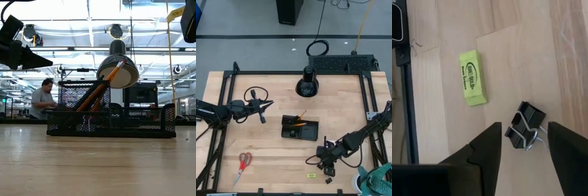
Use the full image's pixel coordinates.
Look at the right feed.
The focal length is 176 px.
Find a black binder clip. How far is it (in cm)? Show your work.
Pixel: (524, 125)
Endpoints: (524, 101), (526, 149)
Span in pixels = √((526 − 524)² + (149 − 101)²) = 48 px
True span ≈ 3.8 cm
Depth = focal length × true span / span in pixels = 176 × 3.8 / 48 = 13.9 cm
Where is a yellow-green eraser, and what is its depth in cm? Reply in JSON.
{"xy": [472, 77], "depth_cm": 15.8}
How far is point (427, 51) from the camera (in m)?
0.19
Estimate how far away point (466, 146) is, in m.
0.07
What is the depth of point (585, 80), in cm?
12.6
